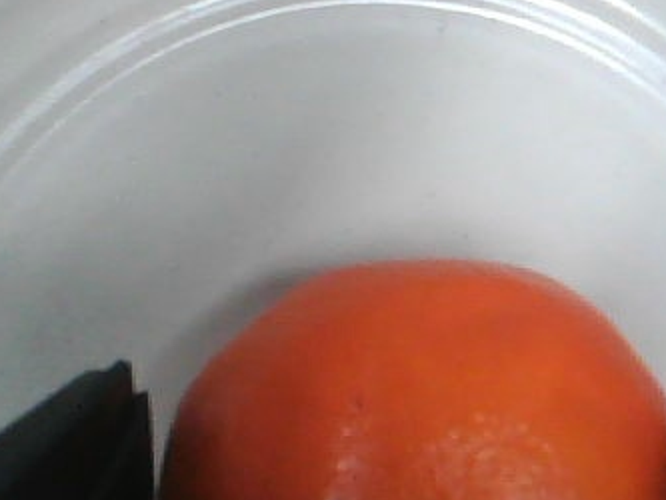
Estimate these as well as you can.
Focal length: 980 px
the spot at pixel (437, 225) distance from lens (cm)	17.2
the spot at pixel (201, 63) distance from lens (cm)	17.3
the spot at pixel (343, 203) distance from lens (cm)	17.1
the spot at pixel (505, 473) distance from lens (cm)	9.8
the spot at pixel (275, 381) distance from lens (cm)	10.9
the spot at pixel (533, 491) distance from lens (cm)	9.8
